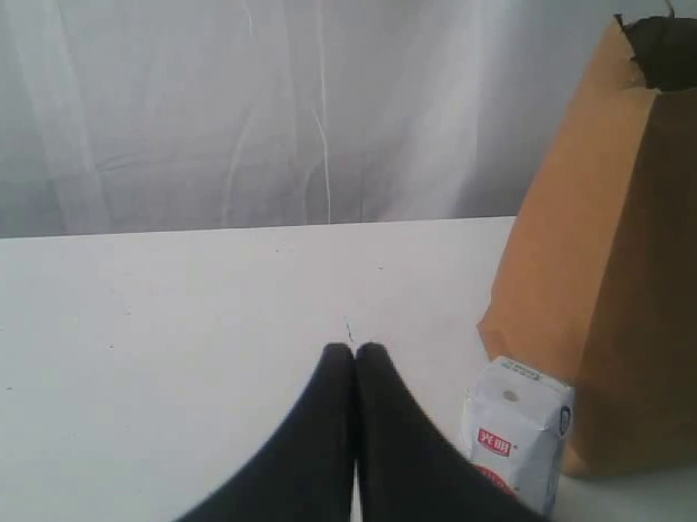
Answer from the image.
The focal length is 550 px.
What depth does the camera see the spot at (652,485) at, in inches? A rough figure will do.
It's about 14 inches away.
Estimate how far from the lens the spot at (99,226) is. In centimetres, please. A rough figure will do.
The camera is 77 centimetres from the spot at (99,226).
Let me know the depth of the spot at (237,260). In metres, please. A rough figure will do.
I'd say 0.63 metres.
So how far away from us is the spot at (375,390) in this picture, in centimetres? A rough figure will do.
It's roughly 9 centimetres from the lens.
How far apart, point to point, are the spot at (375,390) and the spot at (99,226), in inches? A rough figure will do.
~30 inches
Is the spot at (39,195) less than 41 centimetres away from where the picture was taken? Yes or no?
no
